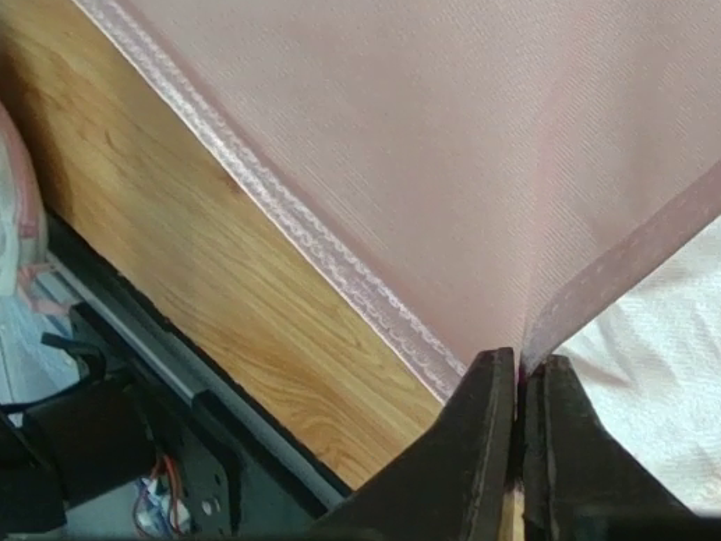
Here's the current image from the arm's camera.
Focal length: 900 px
**Next: depth of the point at (120, 198) minus depth of the point at (653, 293). Use m.**
0.296 m

**The point at (325, 463) is it farther from camera than the point at (23, 356)?**
Nope

**Along the viewing direction, how far away is the point at (71, 108)? Use m.**
0.546 m

**Distance, the point at (120, 198) to the point at (573, 352)? Use m.**
0.334 m

**What's the range from the camera to the point at (573, 352)? Use m.**
0.267 m

**How far is the point at (709, 488) from me, looking through this camera? Use m.**
0.238 m

